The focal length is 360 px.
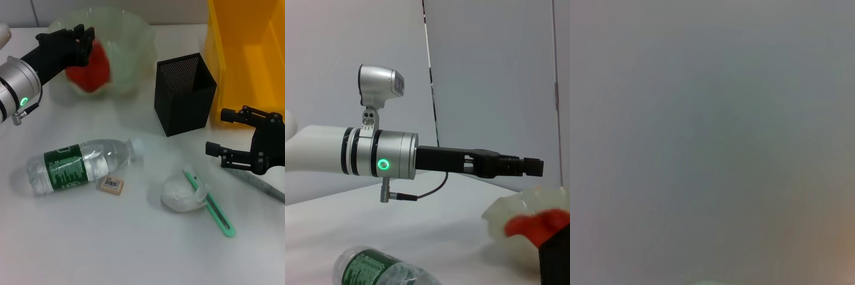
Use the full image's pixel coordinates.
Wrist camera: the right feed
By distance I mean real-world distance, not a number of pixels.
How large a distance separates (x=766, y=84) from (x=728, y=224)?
0.454ft

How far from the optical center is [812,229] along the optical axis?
15.93 inches

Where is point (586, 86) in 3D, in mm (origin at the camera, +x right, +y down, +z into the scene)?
(-90, -40, 264)

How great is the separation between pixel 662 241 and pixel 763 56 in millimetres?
189

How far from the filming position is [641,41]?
0.276 metres

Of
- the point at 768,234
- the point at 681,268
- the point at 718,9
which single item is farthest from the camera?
the point at 768,234

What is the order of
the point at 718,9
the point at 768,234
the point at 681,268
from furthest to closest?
the point at 768,234 > the point at 681,268 > the point at 718,9

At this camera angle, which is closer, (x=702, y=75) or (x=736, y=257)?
(x=702, y=75)

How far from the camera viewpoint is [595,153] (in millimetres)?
277

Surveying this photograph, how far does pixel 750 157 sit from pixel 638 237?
12.5cm

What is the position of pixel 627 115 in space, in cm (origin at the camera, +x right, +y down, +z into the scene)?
(-6.6, -2.0, 28.2)

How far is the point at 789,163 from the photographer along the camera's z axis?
0.370 metres

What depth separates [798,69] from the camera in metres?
0.352

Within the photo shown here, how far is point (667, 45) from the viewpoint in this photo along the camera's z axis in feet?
0.938

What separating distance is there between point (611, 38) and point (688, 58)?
62 millimetres

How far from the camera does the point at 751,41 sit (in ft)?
1.052

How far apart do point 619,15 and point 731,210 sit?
7.73 inches

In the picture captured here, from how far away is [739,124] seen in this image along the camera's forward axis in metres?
0.331

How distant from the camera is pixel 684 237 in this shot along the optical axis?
1.076 feet

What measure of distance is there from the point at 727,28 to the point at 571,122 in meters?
0.147

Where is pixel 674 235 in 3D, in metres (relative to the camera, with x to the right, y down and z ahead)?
(-0.034, 0.083, 0.323)

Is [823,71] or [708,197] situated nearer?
[708,197]

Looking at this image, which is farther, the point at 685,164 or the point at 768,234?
the point at 768,234
